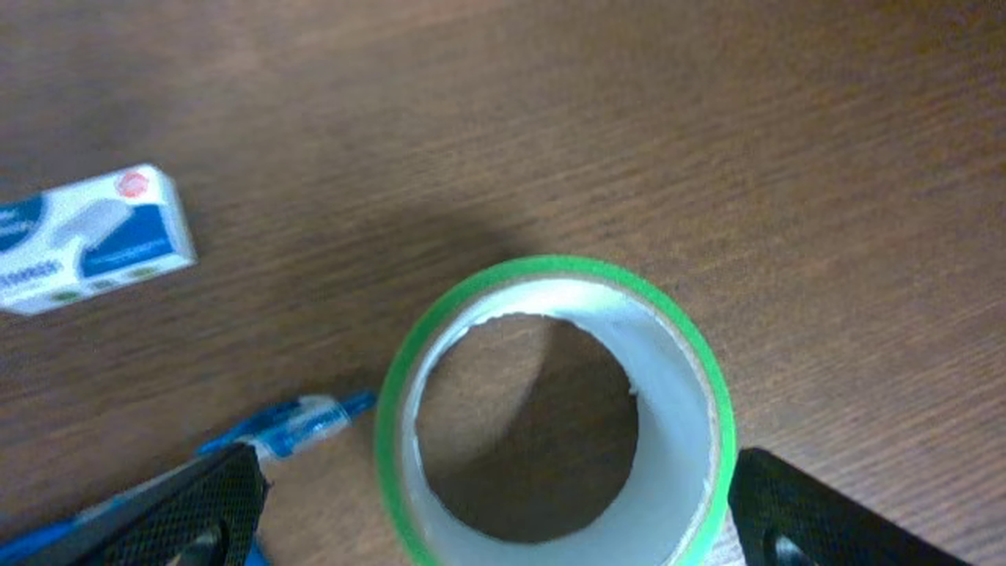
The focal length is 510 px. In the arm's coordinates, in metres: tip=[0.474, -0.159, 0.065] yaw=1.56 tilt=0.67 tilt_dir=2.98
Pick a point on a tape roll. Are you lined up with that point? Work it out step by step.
Tape roll: pixel (657, 525)
Spot straight below the gripper: (471, 439)
Error right in the image: about 0.049 m
Error up in the image: about -0.020 m
Image right, in the arm's axes = (cos(yaw), sin(yaw)) = (cos(1.56), sin(1.56)) = (0.011, 1.000)
Image up, in the arm's axes = (-sin(yaw), cos(yaw)) = (-1.000, 0.011)
Move = error right * image right + error up * image up = 0.049 * (0.011, 1.000) + (-0.020) * (-1.000, 0.011) = (0.021, 0.049) m
Target = tip + move = (0.474, -0.159) + (0.021, 0.049) = (0.495, -0.110) m
Length of the move = sqrt(0.021^2 + 0.049^2) = 0.053 m
Lined up (within 0.02 m)? 0.053 >= 0.02, so no
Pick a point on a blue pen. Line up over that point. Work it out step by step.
Blue pen: pixel (308, 418)
Spot straight below the gripper: (471, 439)
Error right in the image: about -0.051 m
Error up in the image: about 0.006 m
Image right, in the arm's axes = (cos(yaw), sin(yaw)) = (cos(1.56), sin(1.56)) = (0.011, 1.000)
Image up, in the arm's axes = (-sin(yaw), cos(yaw)) = (-1.000, 0.011)
Move = error right * image right + error up * image up = -0.051 * (0.011, 1.000) + 0.006 * (-1.000, 0.011) = (-0.007, -0.051) m
Target = tip + move = (0.474, -0.159) + (-0.007, -0.051) = (0.467, -0.210) m
Length of the move = sqrt((-0.007)^2 + (-0.051)^2) = 0.051 m
Lined up to begin with (within 0.02 m)? 0.051 >= 0.02, so no
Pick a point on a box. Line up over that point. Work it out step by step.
Box: pixel (96, 235)
Spot straight below the gripper: (471, 439)
Error right in the image: about -0.117 m
Error up in the image: about 0.061 m
Image right, in the arm's axes = (cos(yaw), sin(yaw)) = (cos(1.56), sin(1.56)) = (0.011, 1.000)
Image up, in the arm's axes = (-sin(yaw), cos(yaw)) = (-1.000, 0.011)
Move = error right * image right + error up * image up = -0.117 * (0.011, 1.000) + 0.061 * (-1.000, 0.011) = (-0.062, -0.116) m
Target = tip + move = (0.474, -0.159) + (-0.062, -0.116) = (0.412, -0.275) m
Length of the move = sqrt((-0.062)^2 + (-0.116)^2) = 0.132 m
Lined up to begin with (within 0.02 m)? 0.132 >= 0.02, so no
